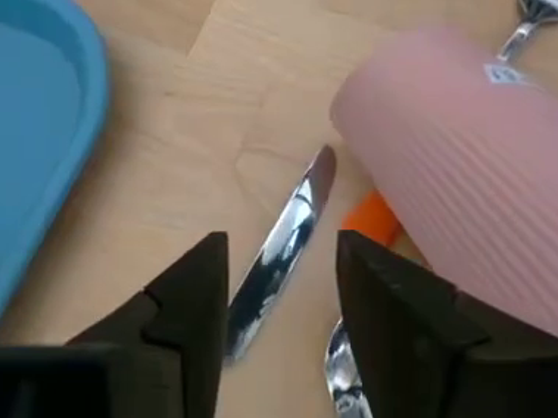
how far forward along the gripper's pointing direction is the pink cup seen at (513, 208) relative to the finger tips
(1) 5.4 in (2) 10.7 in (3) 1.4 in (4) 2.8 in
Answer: (3)
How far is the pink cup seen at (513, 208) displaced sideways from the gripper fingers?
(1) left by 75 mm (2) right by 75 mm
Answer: (2)
